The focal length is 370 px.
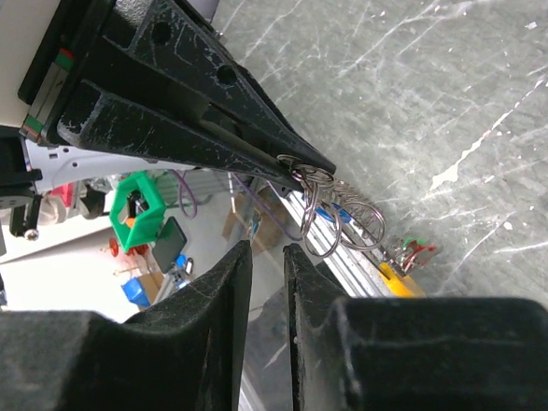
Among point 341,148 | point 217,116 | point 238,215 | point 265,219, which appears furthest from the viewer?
point 238,215

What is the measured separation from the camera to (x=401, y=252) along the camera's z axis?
0.472 metres

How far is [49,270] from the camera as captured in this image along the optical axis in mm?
2664

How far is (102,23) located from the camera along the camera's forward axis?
0.111 meters

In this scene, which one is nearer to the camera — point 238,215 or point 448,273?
point 448,273

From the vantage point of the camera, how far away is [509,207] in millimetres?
375

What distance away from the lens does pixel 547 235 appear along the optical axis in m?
0.354

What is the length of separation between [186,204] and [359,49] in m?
0.532

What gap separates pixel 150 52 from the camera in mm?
116

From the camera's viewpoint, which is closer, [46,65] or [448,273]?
[46,65]

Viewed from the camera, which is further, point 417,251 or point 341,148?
point 341,148

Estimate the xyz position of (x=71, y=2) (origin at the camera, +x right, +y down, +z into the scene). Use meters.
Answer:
(-0.063, -0.063, 0.114)

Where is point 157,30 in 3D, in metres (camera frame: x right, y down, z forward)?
(-0.036, -0.054, 0.114)

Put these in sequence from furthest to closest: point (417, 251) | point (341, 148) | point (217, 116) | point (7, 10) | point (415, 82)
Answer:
point (341, 148), point (417, 251), point (415, 82), point (217, 116), point (7, 10)

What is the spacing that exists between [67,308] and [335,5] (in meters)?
2.719

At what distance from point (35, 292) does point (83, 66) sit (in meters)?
2.958

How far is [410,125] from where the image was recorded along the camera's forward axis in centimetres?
43.9

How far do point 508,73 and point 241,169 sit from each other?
334 millimetres

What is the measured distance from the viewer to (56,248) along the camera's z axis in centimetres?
277.7

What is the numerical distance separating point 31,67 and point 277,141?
0.311ft

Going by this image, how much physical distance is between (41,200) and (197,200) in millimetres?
904

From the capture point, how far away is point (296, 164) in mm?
181

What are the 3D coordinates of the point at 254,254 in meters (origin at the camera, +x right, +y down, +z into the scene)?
(-0.037, 0.094, 0.712)
